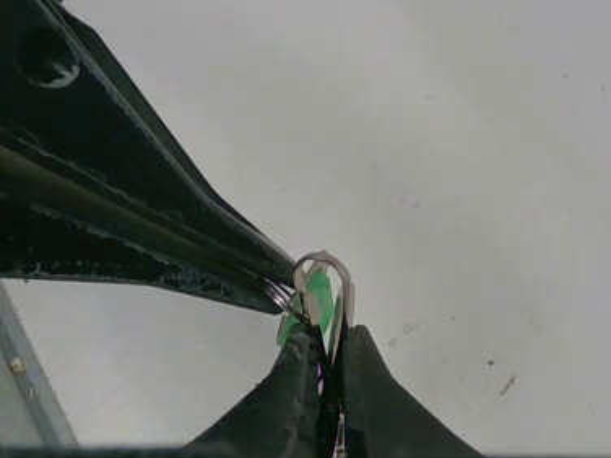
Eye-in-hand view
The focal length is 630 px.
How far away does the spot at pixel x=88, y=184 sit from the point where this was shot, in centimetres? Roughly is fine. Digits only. 10
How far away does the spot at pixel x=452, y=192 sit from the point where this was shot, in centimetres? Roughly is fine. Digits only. 41
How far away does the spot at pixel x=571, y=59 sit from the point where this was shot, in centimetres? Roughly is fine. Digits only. 44
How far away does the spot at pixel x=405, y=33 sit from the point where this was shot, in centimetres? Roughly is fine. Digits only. 46
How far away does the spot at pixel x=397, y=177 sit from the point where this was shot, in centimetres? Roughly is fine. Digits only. 42
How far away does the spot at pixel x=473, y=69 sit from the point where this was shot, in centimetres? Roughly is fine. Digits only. 44
